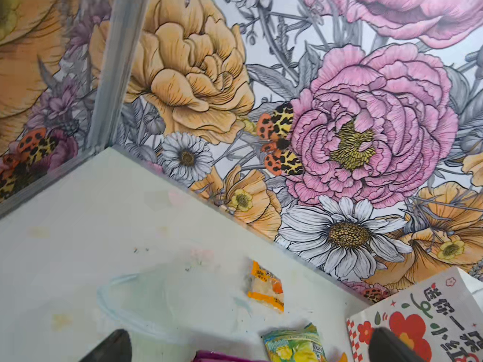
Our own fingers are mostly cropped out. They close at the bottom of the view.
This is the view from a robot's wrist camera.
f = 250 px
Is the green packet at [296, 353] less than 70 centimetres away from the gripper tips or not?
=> Yes.
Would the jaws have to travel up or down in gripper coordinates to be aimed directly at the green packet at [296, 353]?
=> Down.
